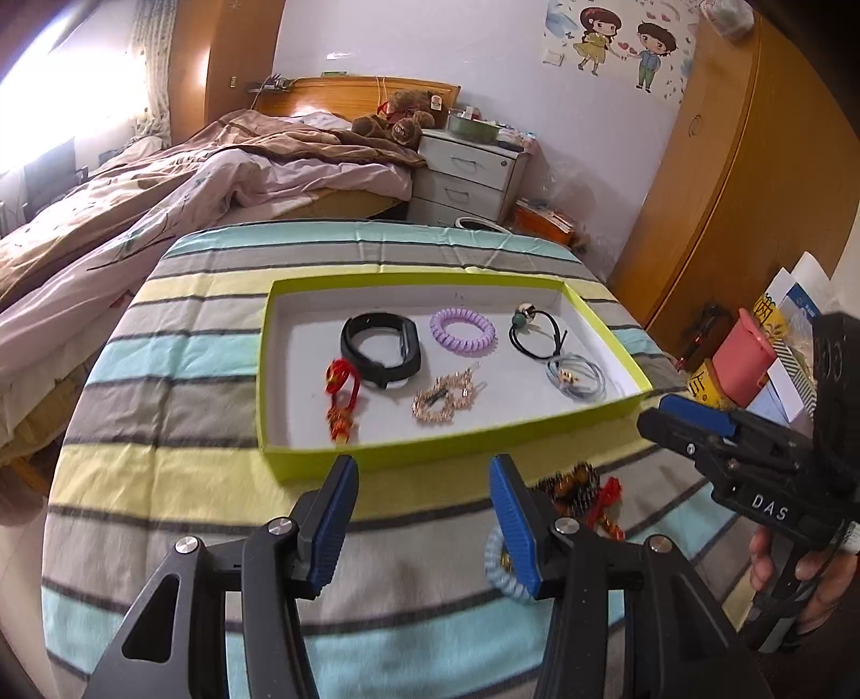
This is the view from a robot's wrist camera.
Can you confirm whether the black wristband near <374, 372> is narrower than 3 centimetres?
No
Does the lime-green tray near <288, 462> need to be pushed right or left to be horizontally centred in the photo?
right
